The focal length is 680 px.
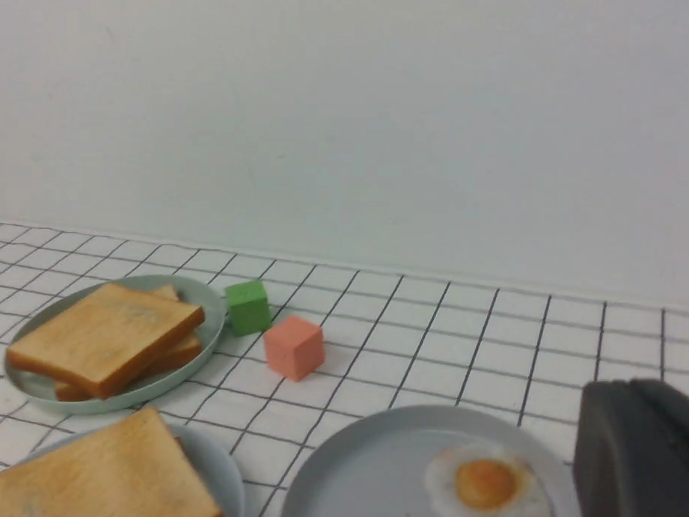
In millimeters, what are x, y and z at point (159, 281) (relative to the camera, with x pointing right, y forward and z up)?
(-188, 693, -24)

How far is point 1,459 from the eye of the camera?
0.514 m

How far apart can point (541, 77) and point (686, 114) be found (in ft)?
0.370

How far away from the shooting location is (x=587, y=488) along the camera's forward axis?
0.096 meters

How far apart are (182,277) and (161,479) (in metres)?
0.287

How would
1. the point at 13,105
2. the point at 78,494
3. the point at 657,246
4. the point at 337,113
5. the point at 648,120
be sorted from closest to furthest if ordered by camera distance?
the point at 78,494
the point at 648,120
the point at 657,246
the point at 337,113
the point at 13,105

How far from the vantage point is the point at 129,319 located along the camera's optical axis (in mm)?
601

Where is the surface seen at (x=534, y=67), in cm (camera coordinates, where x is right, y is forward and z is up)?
(15.3, 54.6, 15.3)

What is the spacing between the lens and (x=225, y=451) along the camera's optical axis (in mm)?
471

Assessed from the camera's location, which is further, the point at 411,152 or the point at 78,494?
the point at 411,152

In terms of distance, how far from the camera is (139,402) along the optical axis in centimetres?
55.2

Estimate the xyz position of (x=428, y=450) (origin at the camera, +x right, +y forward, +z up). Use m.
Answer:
(0.059, 0.479, -0.136)

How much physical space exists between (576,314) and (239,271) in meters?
0.345

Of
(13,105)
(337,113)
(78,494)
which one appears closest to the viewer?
(78,494)

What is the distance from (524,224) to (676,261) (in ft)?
0.429

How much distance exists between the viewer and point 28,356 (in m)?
0.570

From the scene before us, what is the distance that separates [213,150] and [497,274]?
0.318 metres

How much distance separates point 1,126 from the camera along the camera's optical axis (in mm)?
811

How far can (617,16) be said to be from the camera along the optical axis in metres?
0.504

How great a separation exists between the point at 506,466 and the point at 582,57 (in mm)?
315

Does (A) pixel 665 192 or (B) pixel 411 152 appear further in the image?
(B) pixel 411 152

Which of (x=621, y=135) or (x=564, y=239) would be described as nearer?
(x=621, y=135)

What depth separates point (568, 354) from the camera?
1.839 ft
